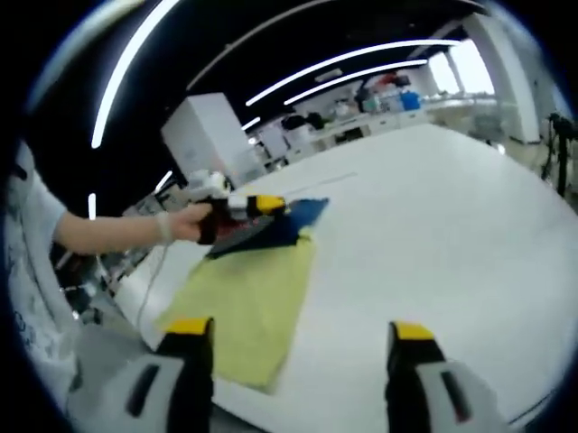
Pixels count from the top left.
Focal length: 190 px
Q1. Of the point at <314, 105> and the point at <337, 371>, which one is farther from the camera?
A1. The point at <314, 105>

Q2. The point at <450, 274> or the point at <432, 152>, which one's closer?
A2. The point at <450, 274>

Q3. How much distance separates the camera from the point at <209, 156>? Round it.
A3. 2.6m

Q4. Give me the depth of the point at <141, 202>. Round it.
A4. 4.6m

